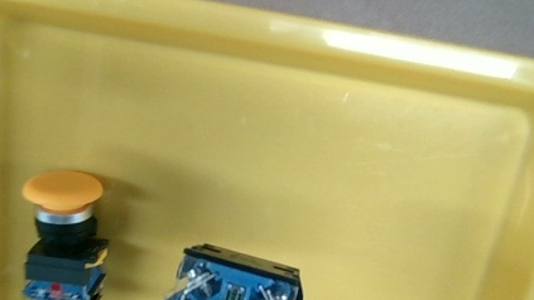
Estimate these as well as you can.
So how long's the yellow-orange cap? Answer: around 3.9cm
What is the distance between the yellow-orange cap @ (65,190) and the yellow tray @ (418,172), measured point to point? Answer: Straight line: 18.7cm.
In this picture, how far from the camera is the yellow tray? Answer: Estimated at 26.4cm.
